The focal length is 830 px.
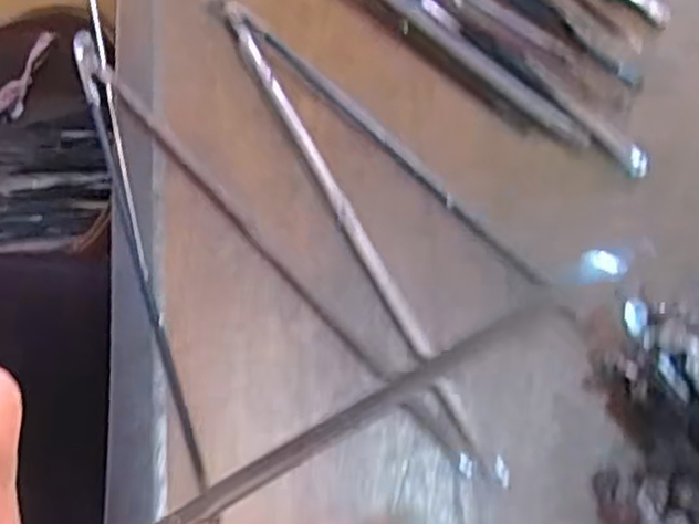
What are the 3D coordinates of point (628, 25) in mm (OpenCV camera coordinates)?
(93, -80, 304)

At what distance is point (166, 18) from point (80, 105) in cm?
68.7

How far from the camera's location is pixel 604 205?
0.896 feet

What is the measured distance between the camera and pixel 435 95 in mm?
291

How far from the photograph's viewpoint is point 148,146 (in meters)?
0.267

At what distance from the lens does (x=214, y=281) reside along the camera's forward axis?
0.827ft

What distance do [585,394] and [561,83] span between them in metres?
0.104

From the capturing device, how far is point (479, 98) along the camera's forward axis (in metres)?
0.291

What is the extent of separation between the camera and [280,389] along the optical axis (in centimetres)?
24.0

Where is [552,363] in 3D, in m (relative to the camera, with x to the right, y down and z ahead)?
(0.058, 0.030, 0.250)

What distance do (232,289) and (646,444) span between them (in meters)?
0.123

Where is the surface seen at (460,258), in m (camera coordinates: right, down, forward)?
(0.034, -0.001, 0.269)

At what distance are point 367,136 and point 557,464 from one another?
0.384 ft

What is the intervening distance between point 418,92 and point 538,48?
4.0cm

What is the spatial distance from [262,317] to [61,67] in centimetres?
77.4

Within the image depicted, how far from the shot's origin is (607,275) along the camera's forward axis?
0.260 metres

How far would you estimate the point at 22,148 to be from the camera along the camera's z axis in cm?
93.0

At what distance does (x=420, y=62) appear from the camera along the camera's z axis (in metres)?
0.294
